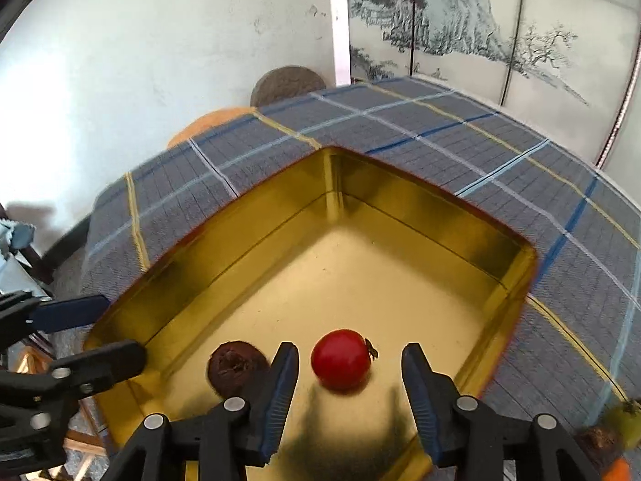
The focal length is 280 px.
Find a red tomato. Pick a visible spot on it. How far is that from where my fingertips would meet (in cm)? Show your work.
Where the fingertips would meet: at (351, 355), depth ≈ 12.9 cm
Red tomato: at (342, 356), depth ≈ 13.5 cm
Forward = object depth − fingertip depth = 13.5 − 12.9 = 0.6 cm
Right of the fingertips ≈ -0.4 cm
Down from the fingertips ≈ 0.2 cm
Total distance = √(forward² + right² + down²) = √(0.6² + (-0.4)² + 0.2²) = 0.7 cm
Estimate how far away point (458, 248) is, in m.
0.191
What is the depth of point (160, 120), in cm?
104.6
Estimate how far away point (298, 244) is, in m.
0.209
